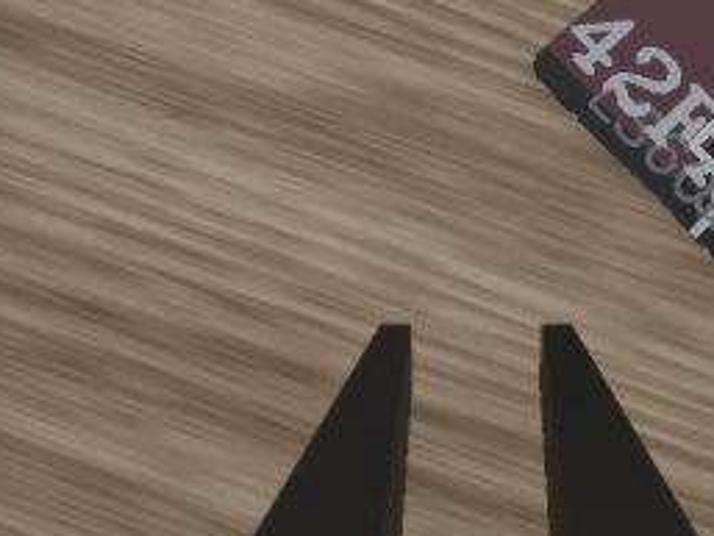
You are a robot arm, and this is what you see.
The depth of the spot at pixel <129, 462> is 161 millimetres.
From the viewpoint of this photo, the spot at pixel <6, 223> is 168 millimetres away.
The z-distance from the camera to the spot at pixel <40, 4> is 175 millimetres.
The real-world distance between the spot at pixel <331, 18> and the spot at pixel <129, 462> is approximately 73 millimetres.
